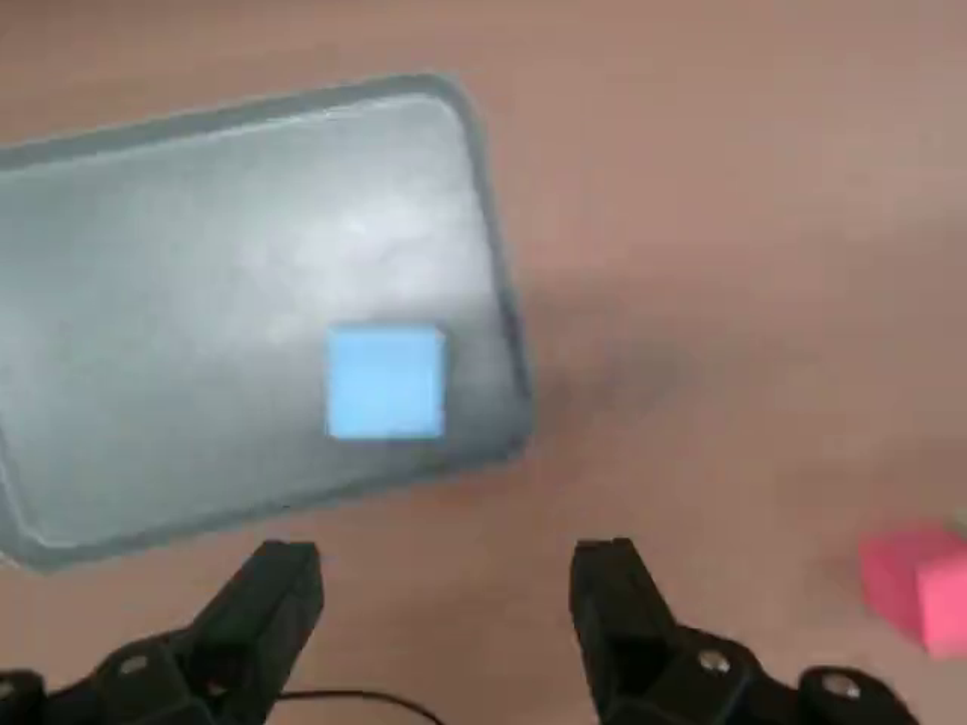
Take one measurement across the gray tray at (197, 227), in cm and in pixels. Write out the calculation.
Physical size: about 25.1 cm
Opposite edges: (201, 114), (273, 512)
Apparent size = sqrt((273 - 201)^2 + (512 - 114)^2) = 404 px
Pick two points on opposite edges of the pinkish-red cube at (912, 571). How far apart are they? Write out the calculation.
Physical size: about 7.9 cm
Opposite edges: (912, 527), (912, 639)
Apparent size = 639 - 527 = 112 px
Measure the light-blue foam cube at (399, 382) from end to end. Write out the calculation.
Physical size: about 6.4 cm
Opposite edges: (327, 382), (446, 382)
Apparent size = 446 - 327 = 119 px
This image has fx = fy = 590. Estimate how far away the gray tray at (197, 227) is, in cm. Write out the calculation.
Distance = focal length * physical size / apparent size = 590 * 25.1 / 404 = 36.7 cm
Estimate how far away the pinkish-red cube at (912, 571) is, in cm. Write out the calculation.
Distance = focal length * physical size / apparent size = 590 * 7.9 / 112 = 41.6 cm
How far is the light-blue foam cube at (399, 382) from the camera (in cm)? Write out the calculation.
Distance = focal length * physical size / apparent size = 590 * 6.4 / 119 = 31.7 cm
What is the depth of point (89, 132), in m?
0.33
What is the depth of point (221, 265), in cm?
35.9
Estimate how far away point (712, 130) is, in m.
0.38
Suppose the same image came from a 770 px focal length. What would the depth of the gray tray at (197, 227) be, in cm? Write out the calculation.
Distance = focal length * physical size / apparent size = 770 * 25.1 / 404 = 47.8 cm
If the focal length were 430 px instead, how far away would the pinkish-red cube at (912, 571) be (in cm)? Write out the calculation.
Distance = focal length * physical size / apparent size = 430 * 7.9 / 112 = 30.3 cm
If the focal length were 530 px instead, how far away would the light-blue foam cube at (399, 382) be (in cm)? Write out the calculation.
Distance = focal length * physical size / apparent size = 530 * 6.4 / 119 = 28.5 cm
